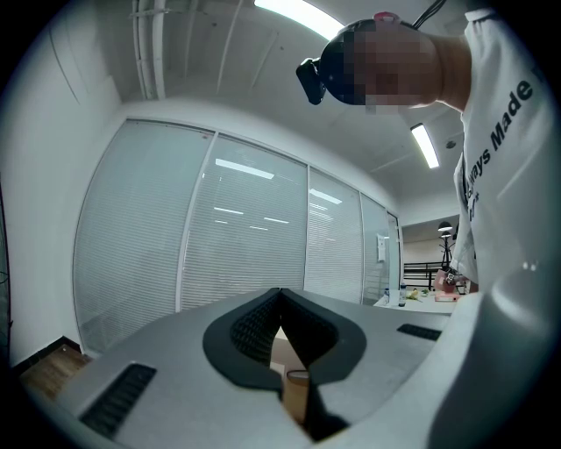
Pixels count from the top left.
Tell me which of pixel (262,279) and pixel (340,131) sits nearer to the lens. Reply in plain English. -> I'd say pixel (262,279).
Tell me if pixel (365,200) is nearer to the camera than 4 metres. -> Yes
How far into the scene is pixel (171,173), counting from the camera in m? Reply in plain English. -> 0.91 metres from the camera.
i need the depth for pixel (375,279)
In m, please. Reply in plain English. -> Approximately 1.90 metres.
